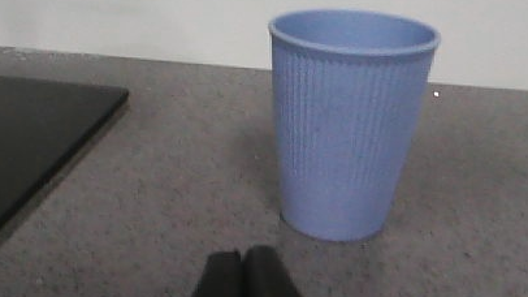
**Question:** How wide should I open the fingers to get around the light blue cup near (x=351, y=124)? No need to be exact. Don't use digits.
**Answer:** three inches

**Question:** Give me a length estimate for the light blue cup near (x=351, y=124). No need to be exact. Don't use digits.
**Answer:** five inches

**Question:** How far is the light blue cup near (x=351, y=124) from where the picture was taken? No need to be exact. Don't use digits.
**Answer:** eleven inches

